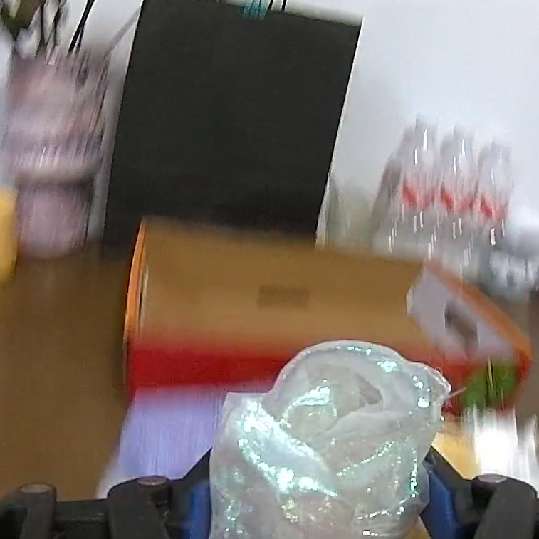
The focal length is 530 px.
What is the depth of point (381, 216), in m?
0.745
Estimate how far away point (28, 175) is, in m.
0.528
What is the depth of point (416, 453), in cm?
12.2
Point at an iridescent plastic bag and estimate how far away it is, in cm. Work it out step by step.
Location: (317, 473)
Edges: (212, 451), (426, 496)
Span in pixels = sqrt((426 - 212)^2 + (496 - 451)^2) = 219 px
Real span: about 5.1 cm
Distance from the camera = focal length * real span / span in pixels = 530 * 5.1 / 219 = 12.3 cm
